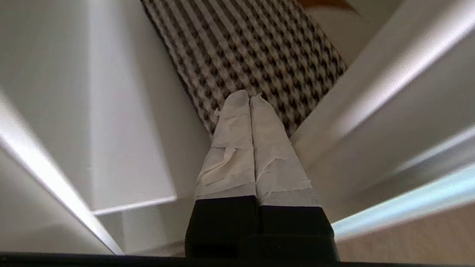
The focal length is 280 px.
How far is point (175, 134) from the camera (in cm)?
45.9
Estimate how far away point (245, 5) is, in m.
0.52
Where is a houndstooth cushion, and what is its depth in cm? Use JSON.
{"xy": [245, 37], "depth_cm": 46.8}
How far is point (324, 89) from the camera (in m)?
0.42
